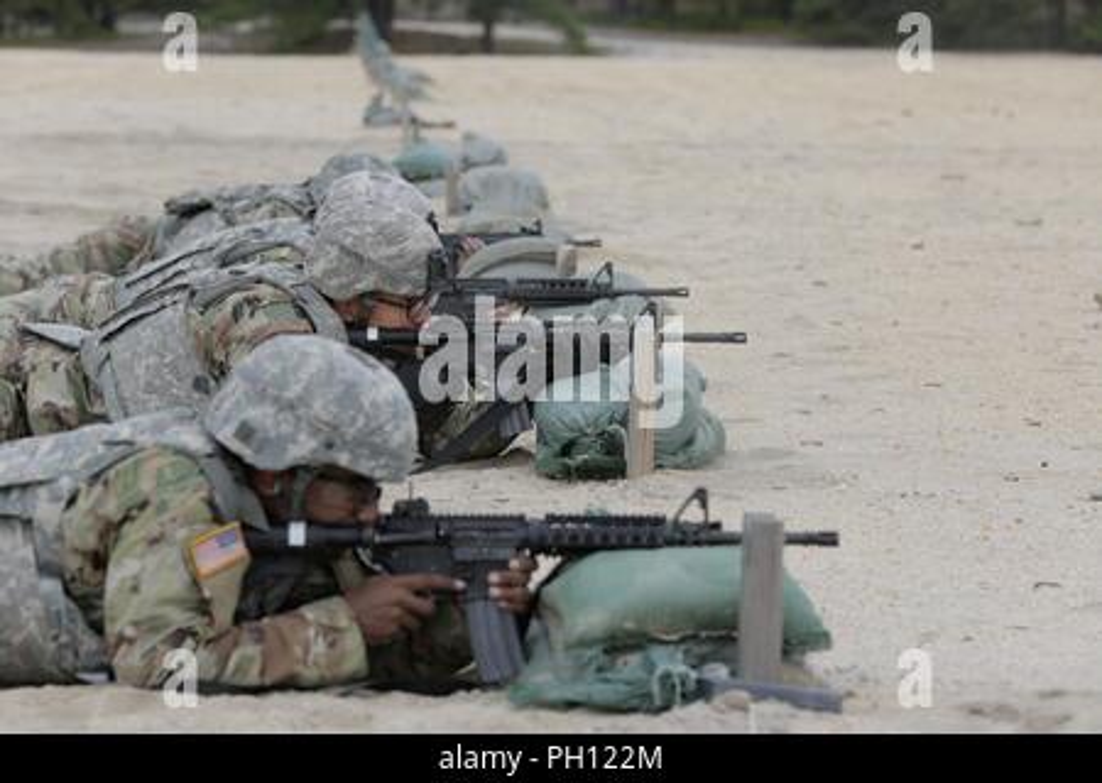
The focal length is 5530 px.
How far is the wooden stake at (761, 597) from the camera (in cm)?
1074.2
